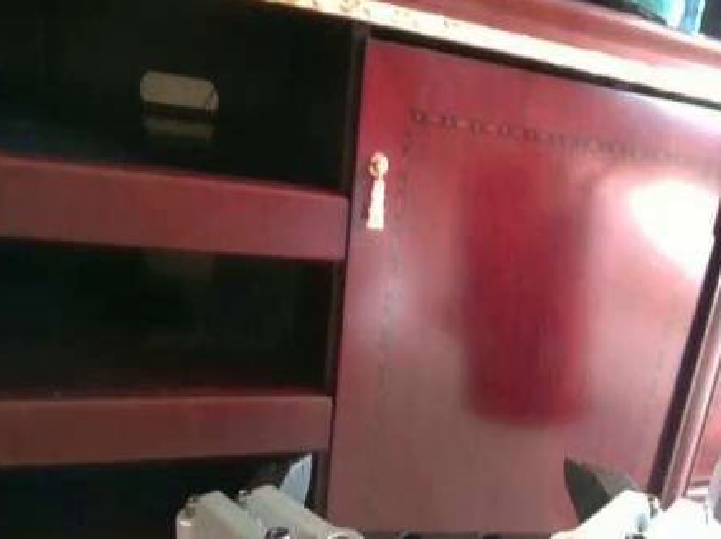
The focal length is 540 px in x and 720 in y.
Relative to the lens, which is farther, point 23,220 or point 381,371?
point 381,371

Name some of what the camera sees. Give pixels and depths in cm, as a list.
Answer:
- shut door [535, 254]: 56.1 cm

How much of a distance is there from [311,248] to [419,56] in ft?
0.54

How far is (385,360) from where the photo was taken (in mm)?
553

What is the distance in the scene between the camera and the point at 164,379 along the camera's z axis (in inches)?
21.10

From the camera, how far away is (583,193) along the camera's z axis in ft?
1.82

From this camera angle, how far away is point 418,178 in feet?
1.68

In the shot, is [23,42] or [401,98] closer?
[401,98]

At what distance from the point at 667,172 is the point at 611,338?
0.16m

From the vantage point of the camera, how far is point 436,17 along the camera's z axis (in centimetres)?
46.6

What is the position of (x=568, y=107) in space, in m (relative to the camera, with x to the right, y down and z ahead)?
(0.210, -0.122, 0.529)

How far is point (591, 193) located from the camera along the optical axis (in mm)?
558

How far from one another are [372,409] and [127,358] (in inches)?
9.74

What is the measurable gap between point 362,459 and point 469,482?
0.454ft

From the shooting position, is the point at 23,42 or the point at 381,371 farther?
the point at 23,42

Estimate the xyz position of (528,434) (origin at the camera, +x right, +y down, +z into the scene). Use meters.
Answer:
(0.202, 0.148, 0.624)

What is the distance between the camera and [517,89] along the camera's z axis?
0.51 m

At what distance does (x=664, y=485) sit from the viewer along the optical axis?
0.69 metres
